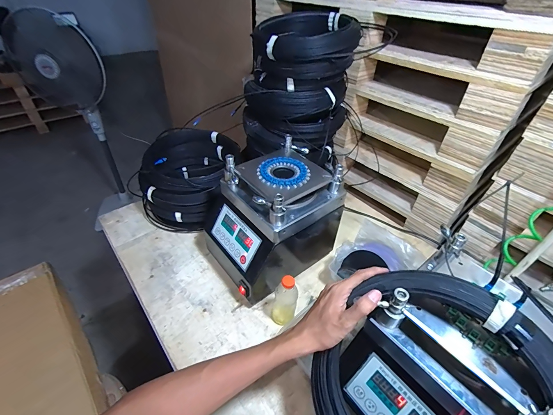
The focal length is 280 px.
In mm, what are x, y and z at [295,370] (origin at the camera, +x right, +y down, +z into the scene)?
(40, 333, 572)

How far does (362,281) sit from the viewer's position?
430mm

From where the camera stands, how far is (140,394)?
357 millimetres

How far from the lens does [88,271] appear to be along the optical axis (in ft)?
5.79

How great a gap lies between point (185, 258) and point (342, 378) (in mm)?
504

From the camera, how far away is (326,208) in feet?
2.11

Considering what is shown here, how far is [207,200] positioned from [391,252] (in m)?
0.50

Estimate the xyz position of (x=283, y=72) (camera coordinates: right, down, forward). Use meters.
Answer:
(0.019, -0.380, 0.789)

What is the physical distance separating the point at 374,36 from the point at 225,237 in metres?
0.80

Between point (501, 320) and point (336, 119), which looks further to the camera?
point (336, 119)

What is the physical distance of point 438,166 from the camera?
86.7 cm

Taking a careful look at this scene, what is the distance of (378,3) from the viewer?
81.2 cm

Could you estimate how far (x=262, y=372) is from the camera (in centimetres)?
38.8

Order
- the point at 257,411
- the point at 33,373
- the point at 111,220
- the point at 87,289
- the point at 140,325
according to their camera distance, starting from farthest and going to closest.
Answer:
the point at 87,289
the point at 140,325
the point at 111,220
the point at 33,373
the point at 257,411

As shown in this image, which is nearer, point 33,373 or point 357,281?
point 357,281

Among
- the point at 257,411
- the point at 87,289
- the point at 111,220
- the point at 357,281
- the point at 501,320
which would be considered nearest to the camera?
the point at 501,320

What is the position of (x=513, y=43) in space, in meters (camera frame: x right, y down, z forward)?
(0.533, -0.369, 0.630)

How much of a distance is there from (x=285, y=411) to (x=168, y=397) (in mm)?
267

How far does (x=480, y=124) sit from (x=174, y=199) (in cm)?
84.5

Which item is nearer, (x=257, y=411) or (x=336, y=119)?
(x=257, y=411)

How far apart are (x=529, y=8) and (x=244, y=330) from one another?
93.0 cm

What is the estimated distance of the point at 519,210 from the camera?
2.351 ft

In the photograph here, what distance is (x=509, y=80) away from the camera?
2.164 feet
